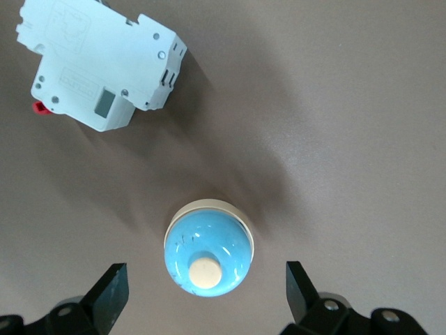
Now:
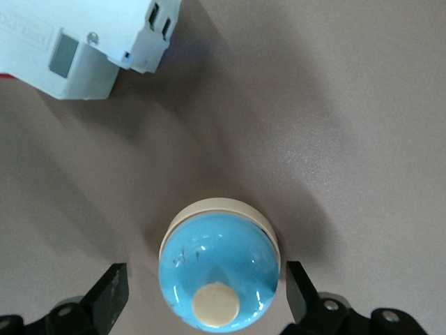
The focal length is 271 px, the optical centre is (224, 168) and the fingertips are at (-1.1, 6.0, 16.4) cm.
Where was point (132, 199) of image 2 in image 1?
[144, 199]
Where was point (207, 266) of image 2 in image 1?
[199, 246]
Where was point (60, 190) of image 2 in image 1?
[89, 192]
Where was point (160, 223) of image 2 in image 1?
[165, 217]
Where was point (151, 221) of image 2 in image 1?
[158, 216]
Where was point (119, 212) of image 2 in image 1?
[134, 209]
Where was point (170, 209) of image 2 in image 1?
[173, 207]
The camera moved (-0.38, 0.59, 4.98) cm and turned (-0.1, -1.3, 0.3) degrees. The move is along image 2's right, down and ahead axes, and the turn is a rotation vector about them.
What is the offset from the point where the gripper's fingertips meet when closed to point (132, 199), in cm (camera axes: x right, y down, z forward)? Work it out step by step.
In image 1: (144, 199)
Lens distortion: small
Without the rotation = (144, 199) rotated by (0.1, 1.3, -0.3) degrees = (151, 199)
Shift in x = 151 − 132 = 19 px
Pixels from centre = 151 − 224 = -73 px
Depth = (focal length × move right − pixels from centre × move ahead) / shift = (271 × (-0.38) − (-73) × 4.98) / 19 = (-102.98 − (-363.54)) / 19 = 260.56 / 19 = 13.7 cm
Right of the camera = (x − centre x) × depth / focal length = (132 − 224) × 13.7 / 271 = -4.7 cm
Down from the camera = (y − centre y) × depth / focal length = (199 − 168) × 13.7 / 271 = 1.6 cm
Offset = (right, down, depth) − fingertips = (-4.7, 1.6, 13.7) − (-1.1, 6.0, 16.4) = (-3.6, -4.4, -2.7) cm
Between the fingers? no
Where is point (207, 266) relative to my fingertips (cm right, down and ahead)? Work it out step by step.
In image 1: (199, 246)
Lens distortion: small
Without the rotation = (199, 246) rotated by (0.1, 1.3, -0.3) degrees = (206, 245)
Shift in y = 245 − 266 = -21 px
Pixels from centre = 245 − 168 = 77 px
Depth = (focal length × move down − pixels from centre × move ahead) / shift = (271 × 0.59 − 77 × 4.98) / (-21) = (159.89 − 383.46) / (-21) = -223.57 / (-21) = 10.6 cm
Right of the camera = (x − centre x) × depth / focal length = (207 − 224) × 10.6 / 271 = -0.7 cm
Down from the camera = (y − centre y) × depth / focal length = (266 − 168) × 10.6 / 271 = 3.8 cm
Offset = (right, down, depth) − fingertips = (-0.7, 3.8, 10.6) − (-1.1, 6.0, 16.4) = (0.4, -2.2, -5.8) cm
Between the fingers? no
